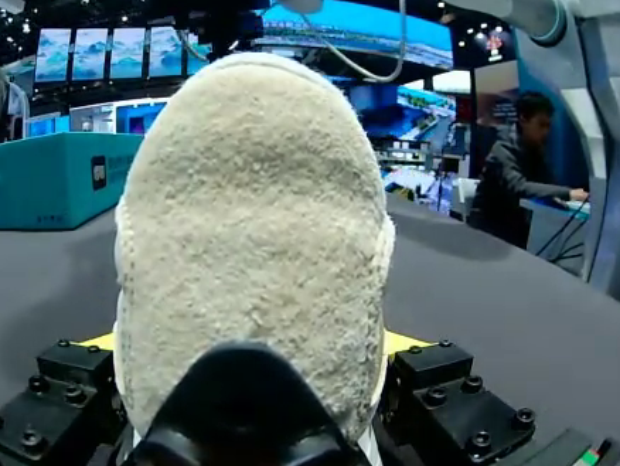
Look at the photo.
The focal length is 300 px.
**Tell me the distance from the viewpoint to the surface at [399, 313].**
19.8 centimetres.

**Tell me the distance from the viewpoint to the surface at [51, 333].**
12.8 centimetres.

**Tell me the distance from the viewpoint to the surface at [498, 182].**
116.7 centimetres.

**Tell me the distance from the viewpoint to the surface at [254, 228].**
6.0 centimetres.

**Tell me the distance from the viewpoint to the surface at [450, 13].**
331.2 centimetres.

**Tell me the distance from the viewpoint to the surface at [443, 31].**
253.8 centimetres.

